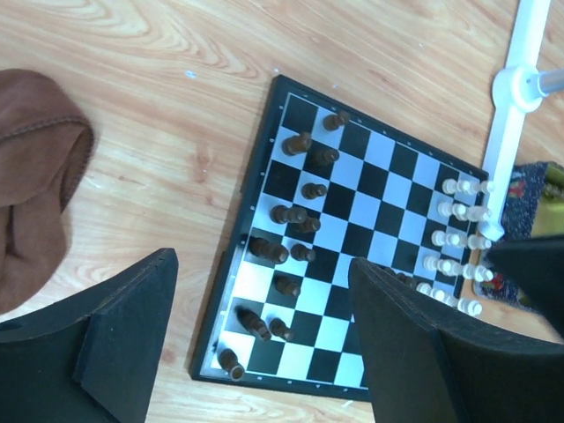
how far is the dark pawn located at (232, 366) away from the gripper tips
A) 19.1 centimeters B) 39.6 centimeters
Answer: A)
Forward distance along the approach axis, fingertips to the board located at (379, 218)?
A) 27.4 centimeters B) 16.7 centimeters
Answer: B)
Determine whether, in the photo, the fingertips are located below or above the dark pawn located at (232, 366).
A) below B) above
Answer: B)
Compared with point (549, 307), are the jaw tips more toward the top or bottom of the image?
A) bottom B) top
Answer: B)
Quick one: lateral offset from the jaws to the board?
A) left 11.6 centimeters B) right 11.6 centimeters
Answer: B)
